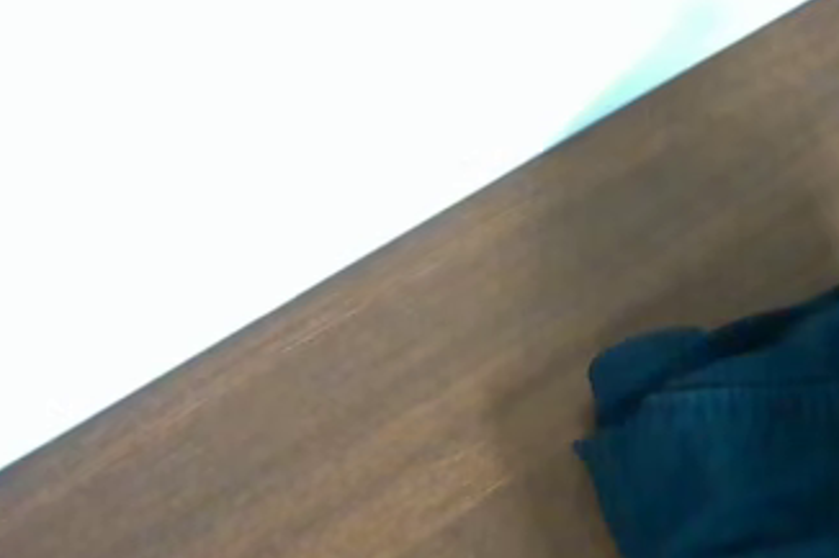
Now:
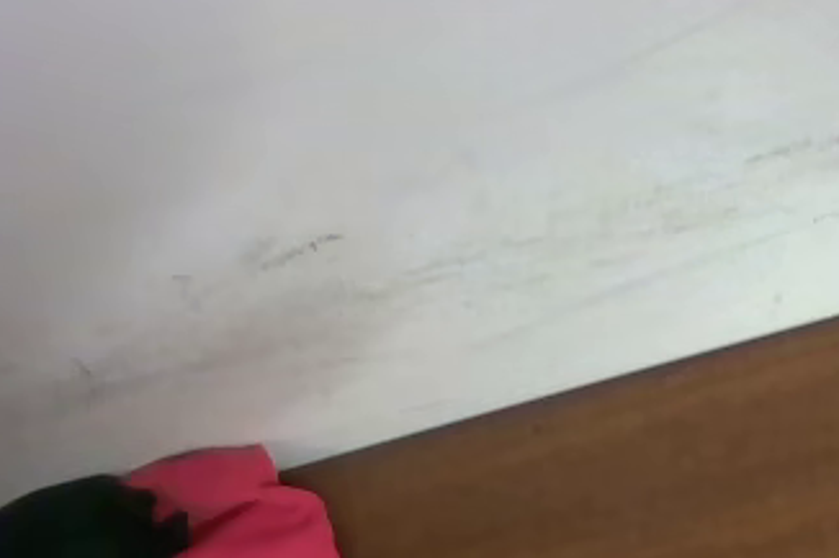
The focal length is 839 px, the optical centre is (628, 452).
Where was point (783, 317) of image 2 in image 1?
[180, 341]
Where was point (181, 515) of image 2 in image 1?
out of view
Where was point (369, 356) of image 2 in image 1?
out of view
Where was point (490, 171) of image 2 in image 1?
out of view
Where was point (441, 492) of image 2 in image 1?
out of view
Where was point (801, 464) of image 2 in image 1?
[240, 484]
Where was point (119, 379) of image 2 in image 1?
out of view
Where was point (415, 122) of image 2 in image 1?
out of view
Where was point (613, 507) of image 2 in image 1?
out of view
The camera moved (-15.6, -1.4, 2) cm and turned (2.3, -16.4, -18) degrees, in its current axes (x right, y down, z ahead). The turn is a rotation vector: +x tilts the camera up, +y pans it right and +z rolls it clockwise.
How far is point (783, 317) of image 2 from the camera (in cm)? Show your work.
In image 1: (180, 341)
Lens distortion: small
With the camera's turn undone = (180, 341) rotated by (-2.3, 16.4, 18) degrees = (496, 299)
Shift in x = 496 − 783 = -287 px
Pixels from centre = 496 − 628 = -132 px
Depth = (focal length × move right − pixels from centre × move ahead) ÷ shift = (839 × (-15.6) − (-132) × 2) ÷ (-287) = (-13088.4 − (-264)) ÷ (-287) = -12824.4 ÷ (-287) = 44.7 cm
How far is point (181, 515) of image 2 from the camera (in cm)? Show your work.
In image 1: out of view, so can't triangulate
Depth by eye ≈ 43.5 cm
